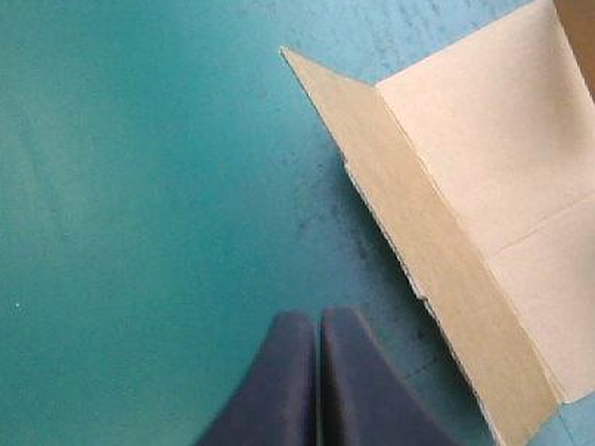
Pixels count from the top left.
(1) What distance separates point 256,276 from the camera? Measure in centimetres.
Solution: Approximately 37.2 centimetres.
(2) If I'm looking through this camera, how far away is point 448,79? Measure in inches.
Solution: Approximately 14.8 inches.
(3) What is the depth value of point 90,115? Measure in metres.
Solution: Approximately 0.411 metres.
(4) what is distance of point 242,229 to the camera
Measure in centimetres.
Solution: Approximately 37.9 centimetres.
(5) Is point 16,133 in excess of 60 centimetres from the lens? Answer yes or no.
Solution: No.
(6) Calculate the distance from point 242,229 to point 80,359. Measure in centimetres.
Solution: Approximately 10.5 centimetres.
